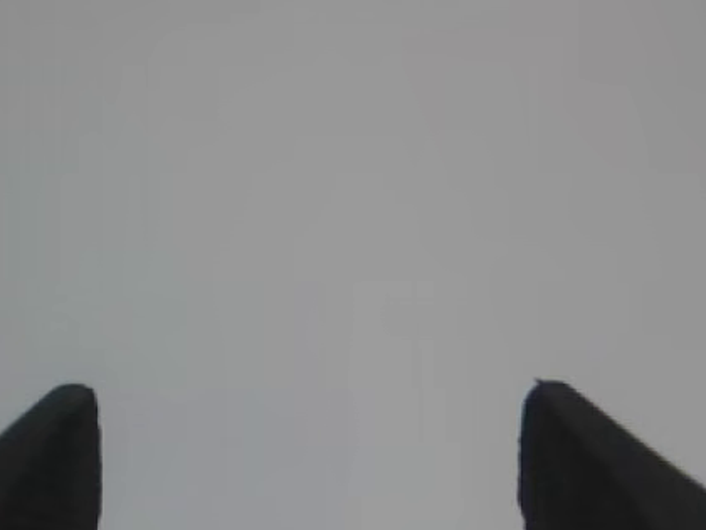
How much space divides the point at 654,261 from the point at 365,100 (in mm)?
239

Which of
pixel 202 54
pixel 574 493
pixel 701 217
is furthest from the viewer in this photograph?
pixel 701 217

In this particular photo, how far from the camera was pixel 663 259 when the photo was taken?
604mm

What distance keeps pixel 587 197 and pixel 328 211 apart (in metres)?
0.18

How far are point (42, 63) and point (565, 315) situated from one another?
1.288 ft

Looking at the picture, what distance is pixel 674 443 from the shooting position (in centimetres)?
65.2

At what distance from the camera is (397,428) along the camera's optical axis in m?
0.61

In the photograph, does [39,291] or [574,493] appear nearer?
[574,493]

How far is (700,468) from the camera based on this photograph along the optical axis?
66.2 cm

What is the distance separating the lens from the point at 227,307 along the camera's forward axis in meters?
0.56

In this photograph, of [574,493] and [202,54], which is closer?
[574,493]

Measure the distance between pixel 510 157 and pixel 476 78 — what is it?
0.193 feet

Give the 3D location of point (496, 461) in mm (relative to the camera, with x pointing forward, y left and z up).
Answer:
(634, -106, -146)

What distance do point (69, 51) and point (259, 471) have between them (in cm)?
31.9

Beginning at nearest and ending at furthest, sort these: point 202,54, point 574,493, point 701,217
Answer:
1. point 574,493
2. point 202,54
3. point 701,217

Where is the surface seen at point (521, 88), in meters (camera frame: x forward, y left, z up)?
(0.548, -0.110, 0.116)

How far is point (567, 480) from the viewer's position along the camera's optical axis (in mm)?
103

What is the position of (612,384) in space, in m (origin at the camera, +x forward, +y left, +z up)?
(0.629, -0.189, -0.087)

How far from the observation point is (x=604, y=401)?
0.63 meters

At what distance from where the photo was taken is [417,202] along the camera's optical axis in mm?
560

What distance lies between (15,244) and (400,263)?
0.26 meters

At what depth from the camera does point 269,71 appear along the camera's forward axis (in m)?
0.52

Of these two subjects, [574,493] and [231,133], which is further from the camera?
[231,133]
